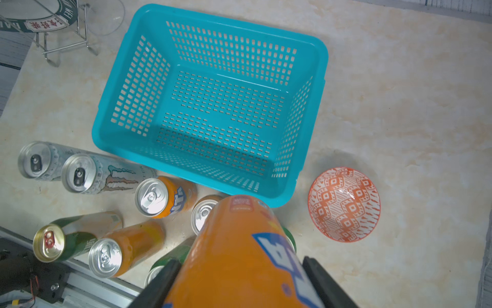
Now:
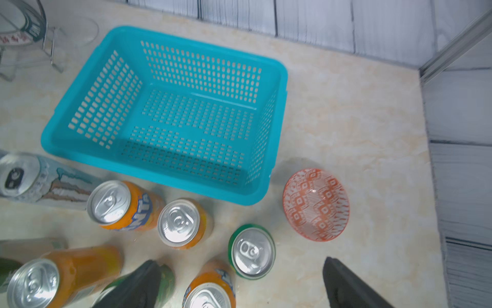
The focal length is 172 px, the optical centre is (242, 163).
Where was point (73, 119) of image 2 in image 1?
[114, 113]
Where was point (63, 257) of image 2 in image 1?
[121, 236]
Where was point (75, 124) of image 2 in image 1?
[116, 117]
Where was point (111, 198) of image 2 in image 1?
[152, 193]
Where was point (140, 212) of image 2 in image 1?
[176, 204]
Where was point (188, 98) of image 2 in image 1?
[215, 79]
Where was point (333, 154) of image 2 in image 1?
[371, 146]
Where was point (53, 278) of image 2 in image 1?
[117, 253]
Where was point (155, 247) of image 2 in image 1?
[189, 225]
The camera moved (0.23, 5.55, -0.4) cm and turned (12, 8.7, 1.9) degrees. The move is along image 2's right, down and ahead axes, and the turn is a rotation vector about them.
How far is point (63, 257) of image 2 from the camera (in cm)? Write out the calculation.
Match in image 1: (121, 236)
Lens distortion: small, but non-square pixels can throw off triangulation
Depth ≈ 21.3 cm
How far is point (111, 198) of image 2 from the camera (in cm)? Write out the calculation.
Match in image 1: (152, 193)
Lens distortion: small
Corrected for the turn = (152, 193) rotated by (-12, -8.7, -1.9) degrees = (110, 242)
Disparity in y = 242 - 198 = 44 px
Pixels from centre = 242 - 163 = 79 px
Depth = (focal length · move down - pixels from centre · move ahead) / disparity = (172 · 5.55 - 79 · (-0.4)) / 44 = (954.6 - (-31.6)) / 44 = 986.2 / 44 = 22.4 cm
